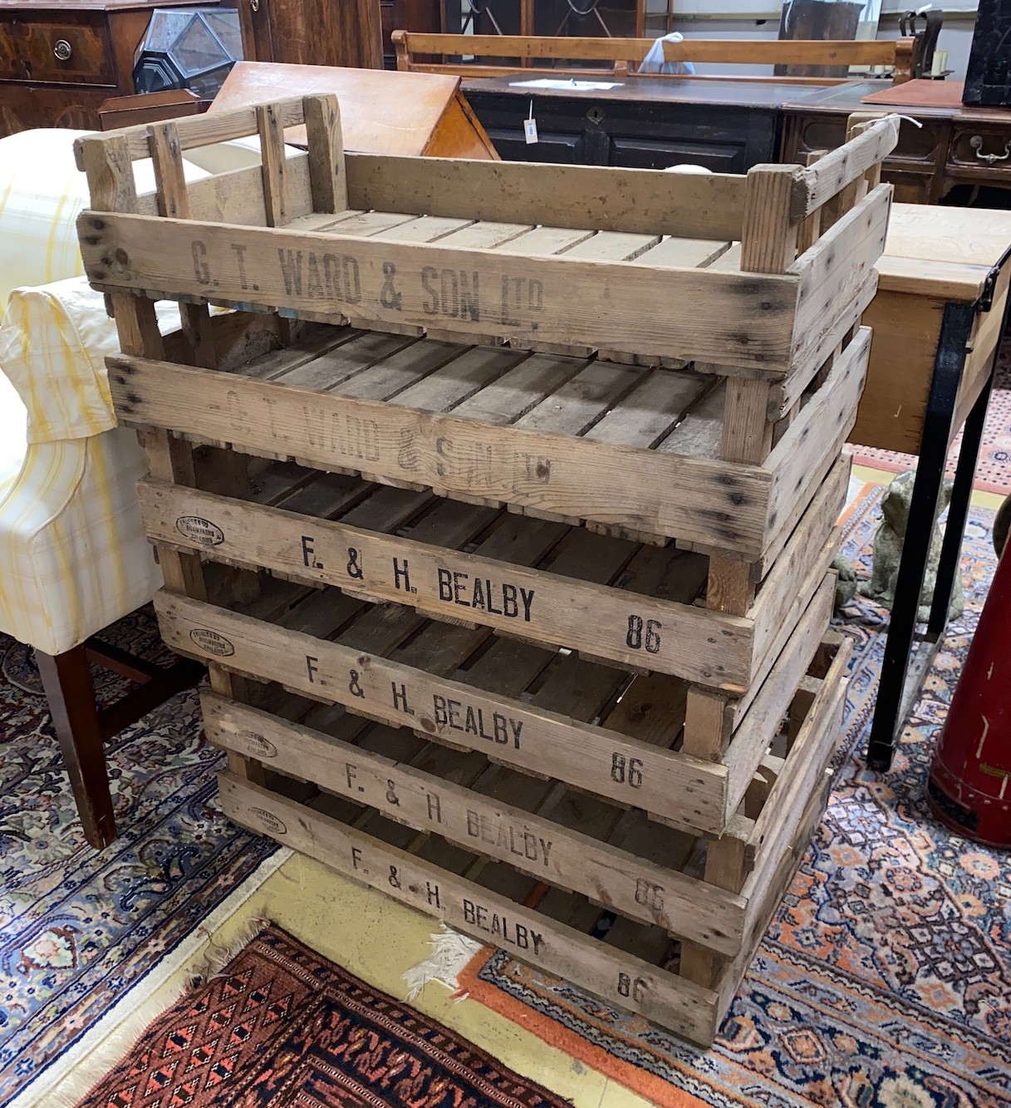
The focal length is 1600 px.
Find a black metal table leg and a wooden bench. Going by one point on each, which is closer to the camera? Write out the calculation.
Black metal table leg: pixel (920, 526), depth ≈ 228.3 cm
Wooden bench: pixel (631, 53), depth ≈ 429.6 cm
Compare the depths: 228.3 < 429.6
Answer: black metal table leg
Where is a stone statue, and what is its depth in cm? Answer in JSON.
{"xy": [895, 551], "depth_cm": 285.4}
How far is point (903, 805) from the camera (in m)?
2.38
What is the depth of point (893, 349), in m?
2.19
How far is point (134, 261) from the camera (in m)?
1.89
